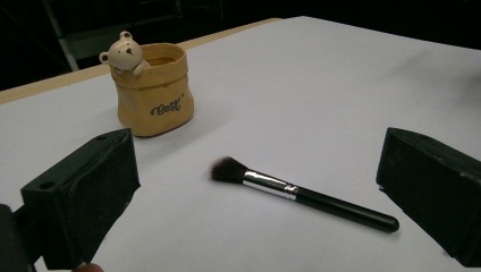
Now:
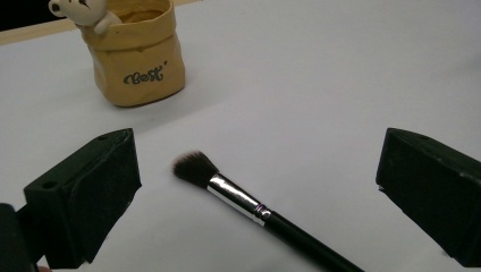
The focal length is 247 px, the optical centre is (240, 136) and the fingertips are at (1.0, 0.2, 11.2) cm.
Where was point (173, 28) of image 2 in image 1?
[186, 69]
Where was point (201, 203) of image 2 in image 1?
[238, 196]
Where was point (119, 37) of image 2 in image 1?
[151, 77]
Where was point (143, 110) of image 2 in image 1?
[163, 138]
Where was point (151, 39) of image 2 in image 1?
[173, 76]
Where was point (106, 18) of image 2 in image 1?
[141, 63]
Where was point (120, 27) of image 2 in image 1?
[152, 69]
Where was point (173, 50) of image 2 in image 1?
[187, 85]
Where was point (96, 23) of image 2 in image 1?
[135, 67]
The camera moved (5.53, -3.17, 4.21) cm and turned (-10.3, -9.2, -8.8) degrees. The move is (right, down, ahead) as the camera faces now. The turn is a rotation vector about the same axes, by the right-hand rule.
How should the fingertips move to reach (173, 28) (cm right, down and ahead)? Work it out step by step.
Match in image 1: (186, 69)
Lens distortion: small
Without the rotation = (186, 69) rotated by (10.3, 9.2, 8.8) degrees = (239, 15)
Shift in x = 239 - 173 = 66 px
Pixels from centre = 239 - 240 = -1 px
Depth = (focal length · move right - pixels from centre · move ahead) / shift = (247 · 5.53 - (-1) · 4.21) / 66 = (1365.91 - (-4.21)) / 66 = 1370.12 / 66 = 20.8 cm
Right of the camera = (x - centre x) · depth / focal length = (173 - 240) · 20.8 / 247 = -5.6 cm
Down from the camera = (y - centre y) · depth / focal length = (28 - 136) · 20.8 / 247 = -9.1 cm
From the fingertips = (right, down, depth) - fingertips = (-5.6, -9.1, 20.8) - (1.0, 0.2, 11.2) = (-6.6, -9.3, 9.6) cm
If I closed now, would that point be between the fingertips? no
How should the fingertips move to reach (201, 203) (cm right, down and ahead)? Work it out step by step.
Match in image 1: (238, 196)
Lens distortion: small
Without the rotation = (238, 196) rotated by (10.3, 9.2, 8.8) degrees = (272, 153)
Shift in x = 272 - 201 = 71 px
Pixels from centre = 272 - 240 = 32 px
Depth = (focal length · move right - pixels from centre · move ahead) / shift = (247 · 5.53 - 32 · 4.21) / 71 = (1365.91 - 134.72) / 71 = 1231.19 / 71 = 17.3 cm
Right of the camera = (x - centre x) · depth / focal length = (201 - 240) · 17.3 / 247 = -2.7 cm
Down from the camera = (y - centre y) · depth / focal length = (203 - 136) · 17.3 / 247 = 4.7 cm
From the fingertips = (right, down, depth) - fingertips = (-2.7, 4.7, 17.3) - (1.0, 0.2, 11.2) = (-3.7, 4.5, 6.1) cm
If I closed now, would that point be between the fingertips? no
